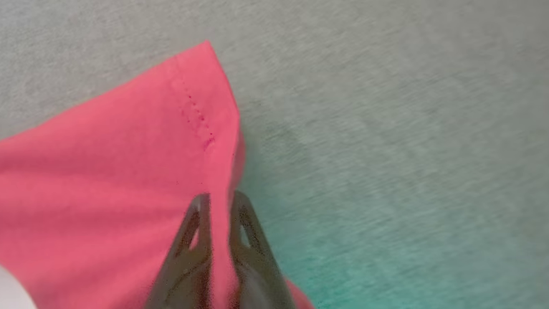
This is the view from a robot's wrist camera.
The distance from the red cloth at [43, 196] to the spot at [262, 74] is 9.5 cm.
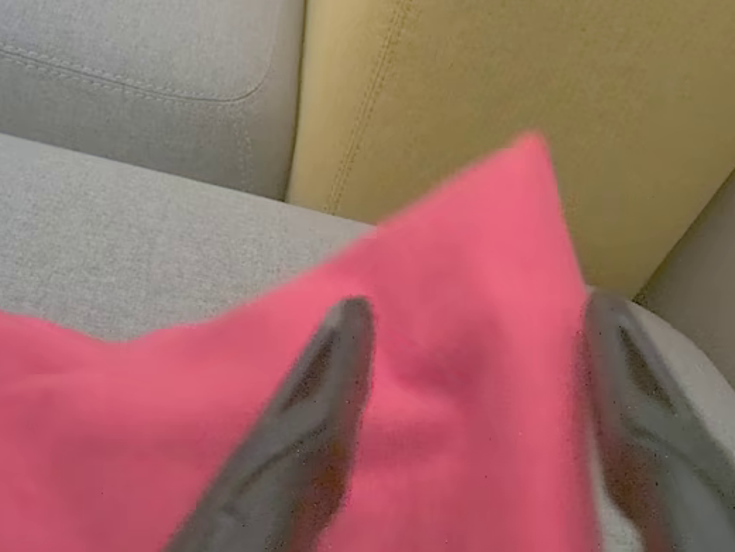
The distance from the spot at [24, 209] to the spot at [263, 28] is 35.7 cm.
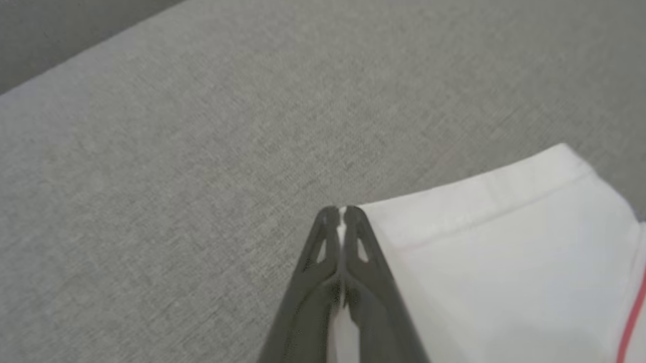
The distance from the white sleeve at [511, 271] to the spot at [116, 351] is 13.9 cm.
